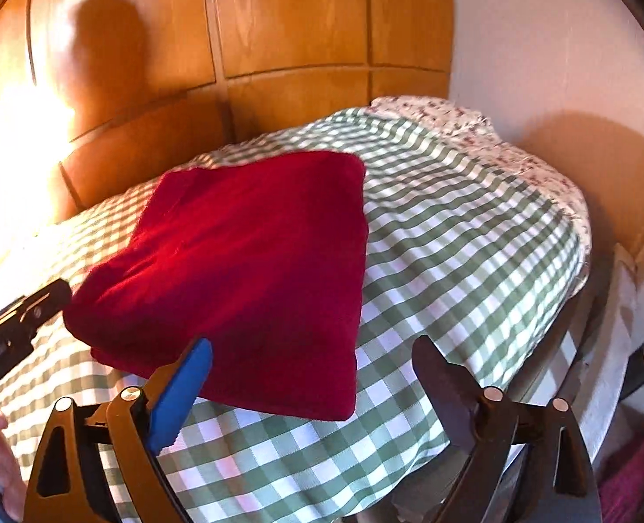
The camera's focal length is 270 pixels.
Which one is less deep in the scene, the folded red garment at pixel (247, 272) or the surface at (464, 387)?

the surface at (464, 387)

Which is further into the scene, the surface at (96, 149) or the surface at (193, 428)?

the surface at (96, 149)

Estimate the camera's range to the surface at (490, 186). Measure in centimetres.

~36.0 centimeters

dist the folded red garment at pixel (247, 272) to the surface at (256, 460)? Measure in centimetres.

~12.0 centimeters

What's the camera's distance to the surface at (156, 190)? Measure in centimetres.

~23.9 centimeters

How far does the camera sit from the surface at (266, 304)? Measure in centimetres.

~14.4 centimeters

